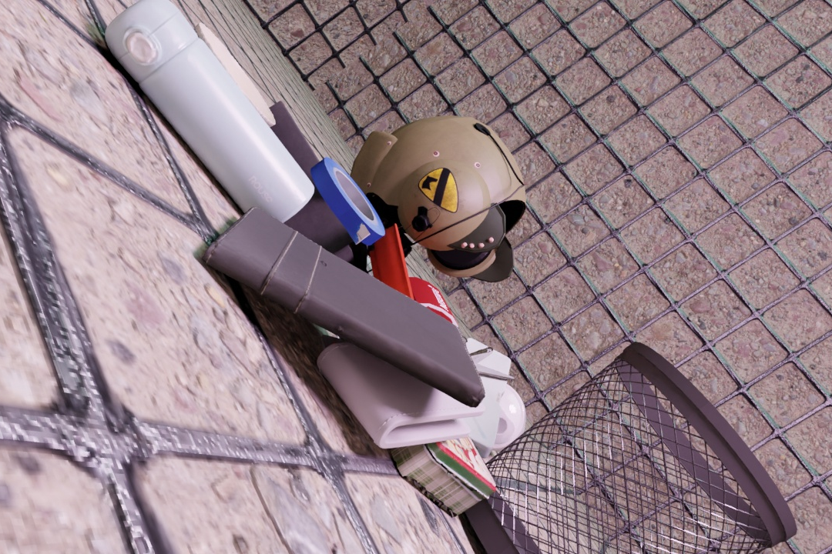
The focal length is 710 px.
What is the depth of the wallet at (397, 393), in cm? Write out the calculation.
Opposite edges: (317, 363), (467, 435)
Actual size ≈ 13.1 cm
Apparent size = √((467 - 317)² + (435 - 363)²) = 166 px
Depth = focal length · actual size / apparent size = 710 · 13.1 / 166 = 56.0 cm
